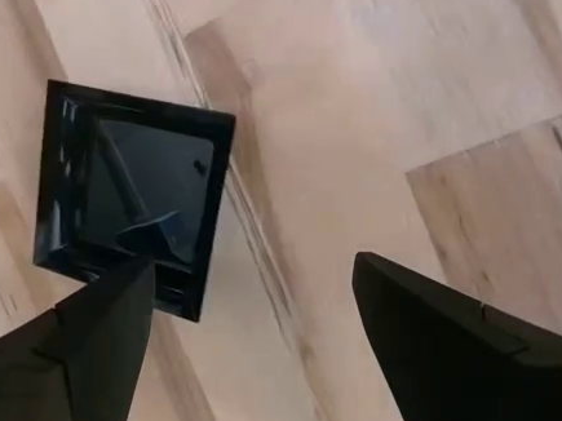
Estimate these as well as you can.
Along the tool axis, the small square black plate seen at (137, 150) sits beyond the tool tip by 2.9 cm.
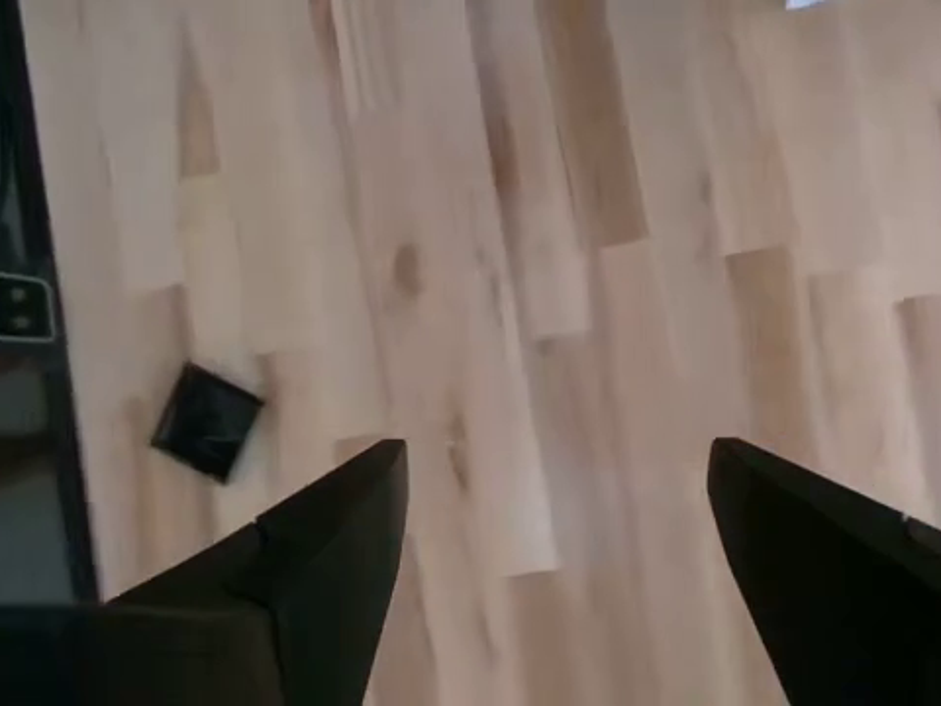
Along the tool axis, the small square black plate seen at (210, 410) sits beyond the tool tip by 27.5 cm.
